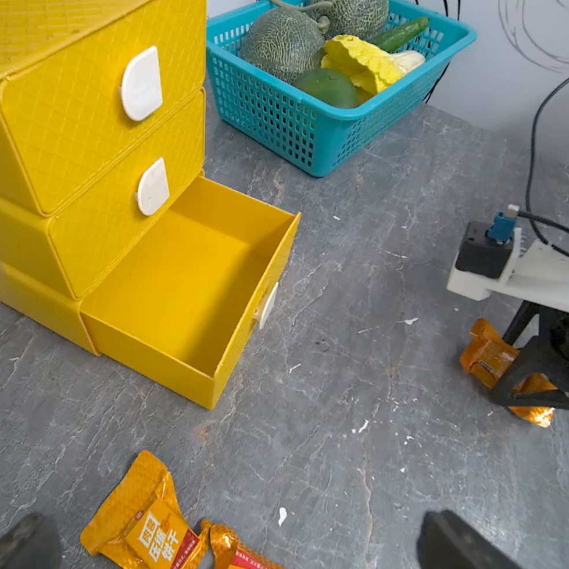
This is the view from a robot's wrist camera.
the teal basket at 316,132 along-axis distance ahead of gripper:
42.4 centimeters
move to the packet at 138,532 in tool frame:
Left 6.6 centimeters, then down 15.3 centimeters, then forward 10.5 centimeters
the bottom drawer at 172,314 L/R of the jaws:
Left
the teal basket at 316,132 in-plane gripper correction:
Right 9.2 centimeters, then up 5.3 centimeters
measured depth of the bottom drawer at 172,314:
37.4 centimeters
